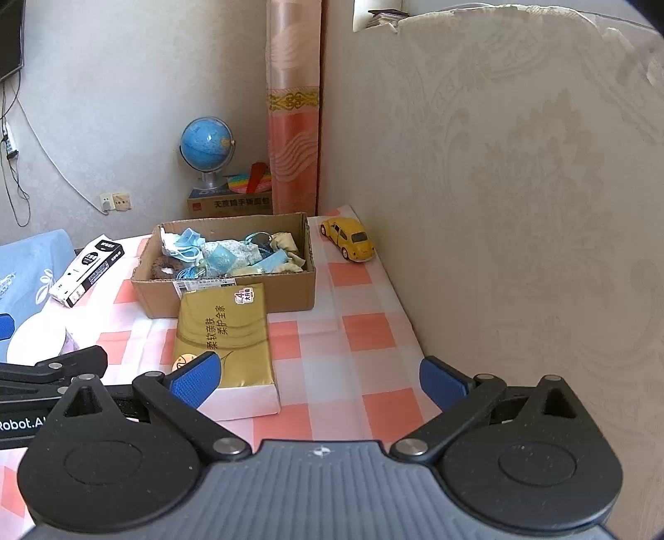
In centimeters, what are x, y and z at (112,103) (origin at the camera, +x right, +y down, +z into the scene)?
(-87.7, -75.2, 88.8)

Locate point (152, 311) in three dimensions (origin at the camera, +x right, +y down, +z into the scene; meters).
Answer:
(-0.220, 0.034, 0.352)

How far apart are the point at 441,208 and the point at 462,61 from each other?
152mm

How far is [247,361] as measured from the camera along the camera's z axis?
0.257 m

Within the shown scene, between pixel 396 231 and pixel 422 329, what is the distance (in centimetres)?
13.8

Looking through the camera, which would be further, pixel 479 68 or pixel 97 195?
pixel 97 195

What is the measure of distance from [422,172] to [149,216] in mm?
1345

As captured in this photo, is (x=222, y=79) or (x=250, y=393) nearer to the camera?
(x=250, y=393)

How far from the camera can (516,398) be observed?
7.5 cm

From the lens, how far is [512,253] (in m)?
0.199

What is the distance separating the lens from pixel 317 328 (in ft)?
1.202

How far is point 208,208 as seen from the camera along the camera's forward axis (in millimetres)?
1078

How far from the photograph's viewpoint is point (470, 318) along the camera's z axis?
0.848 feet

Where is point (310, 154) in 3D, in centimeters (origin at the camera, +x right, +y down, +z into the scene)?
(-4.0, -39.0, 87.2)

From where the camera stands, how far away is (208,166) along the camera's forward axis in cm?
103.9

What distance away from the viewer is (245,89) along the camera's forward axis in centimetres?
101.7

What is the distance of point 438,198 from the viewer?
296mm

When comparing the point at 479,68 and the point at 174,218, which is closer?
the point at 479,68

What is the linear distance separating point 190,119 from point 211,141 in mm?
234

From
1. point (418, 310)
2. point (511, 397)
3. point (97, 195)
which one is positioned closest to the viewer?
point (511, 397)

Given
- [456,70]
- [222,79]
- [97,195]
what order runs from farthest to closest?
[97,195] > [222,79] > [456,70]

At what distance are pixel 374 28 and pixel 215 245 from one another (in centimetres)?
40.8

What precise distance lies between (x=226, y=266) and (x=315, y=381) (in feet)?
0.586
